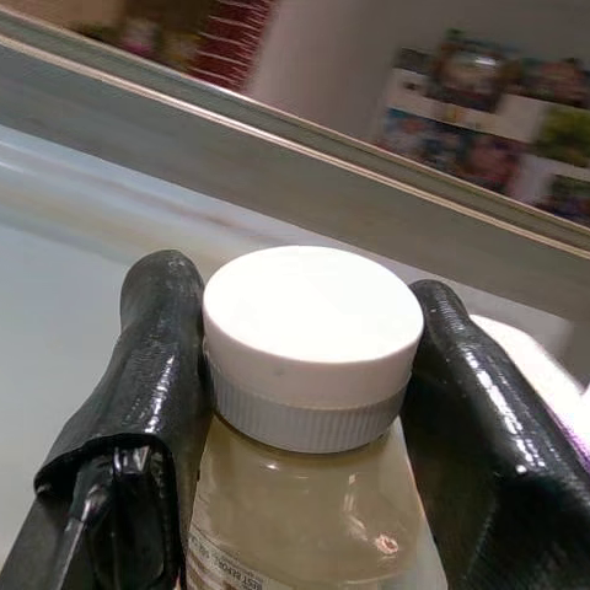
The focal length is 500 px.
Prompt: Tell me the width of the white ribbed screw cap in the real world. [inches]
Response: 1.2 inches

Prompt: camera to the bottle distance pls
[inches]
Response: 3.1 inches

